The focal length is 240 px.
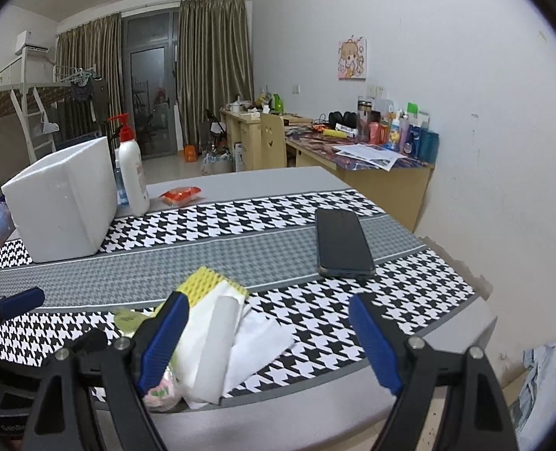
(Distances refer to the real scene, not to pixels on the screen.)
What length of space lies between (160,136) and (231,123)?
1.687 m

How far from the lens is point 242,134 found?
2049 mm

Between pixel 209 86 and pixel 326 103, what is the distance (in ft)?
7.876

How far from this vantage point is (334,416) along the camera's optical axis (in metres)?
0.141

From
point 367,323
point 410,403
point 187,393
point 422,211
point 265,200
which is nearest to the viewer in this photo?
point 410,403

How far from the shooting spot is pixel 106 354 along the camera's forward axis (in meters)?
0.057

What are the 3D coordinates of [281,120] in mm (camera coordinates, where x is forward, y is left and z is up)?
(1020, -18, 485)

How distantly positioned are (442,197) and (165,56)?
4.062 meters

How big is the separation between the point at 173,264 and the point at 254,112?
192.0cm

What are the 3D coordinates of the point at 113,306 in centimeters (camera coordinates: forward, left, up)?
(22.1, 19.6, -9.6)

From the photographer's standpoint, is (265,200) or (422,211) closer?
(265,200)

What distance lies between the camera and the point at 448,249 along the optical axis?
0.889 m

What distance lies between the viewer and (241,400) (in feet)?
0.504

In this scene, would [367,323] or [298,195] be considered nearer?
[367,323]

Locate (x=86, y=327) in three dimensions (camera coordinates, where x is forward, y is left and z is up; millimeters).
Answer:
(185, 219, -117)

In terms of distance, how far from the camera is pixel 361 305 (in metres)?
0.101

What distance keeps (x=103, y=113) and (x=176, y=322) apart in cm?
391.5

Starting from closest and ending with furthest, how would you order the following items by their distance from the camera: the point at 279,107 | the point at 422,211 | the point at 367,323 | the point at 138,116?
the point at 367,323
the point at 422,211
the point at 279,107
the point at 138,116

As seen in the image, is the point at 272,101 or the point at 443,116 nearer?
the point at 443,116

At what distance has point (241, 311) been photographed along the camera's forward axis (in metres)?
0.226

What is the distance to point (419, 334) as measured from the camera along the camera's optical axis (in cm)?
20.5

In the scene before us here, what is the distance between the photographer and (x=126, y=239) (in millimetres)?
337

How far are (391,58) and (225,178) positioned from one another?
1.149 meters
